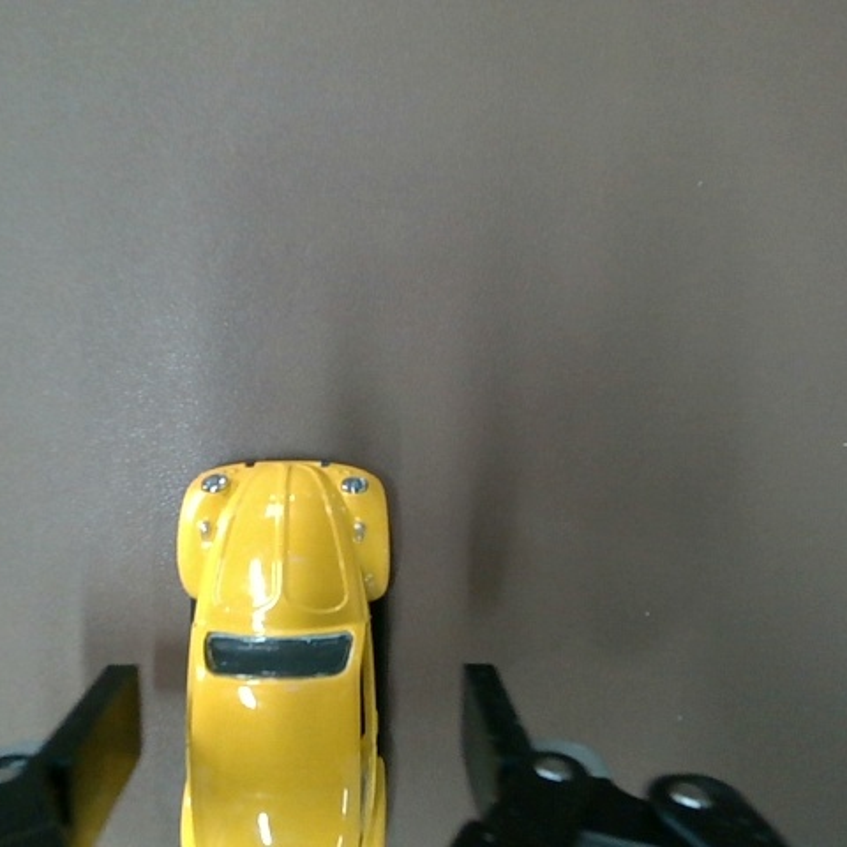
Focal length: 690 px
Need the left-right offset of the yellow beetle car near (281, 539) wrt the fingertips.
left 0.2 centimetres
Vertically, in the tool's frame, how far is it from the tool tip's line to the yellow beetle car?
up 4.3 centimetres
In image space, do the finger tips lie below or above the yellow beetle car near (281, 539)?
below
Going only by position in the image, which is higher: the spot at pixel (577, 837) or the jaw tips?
the jaw tips
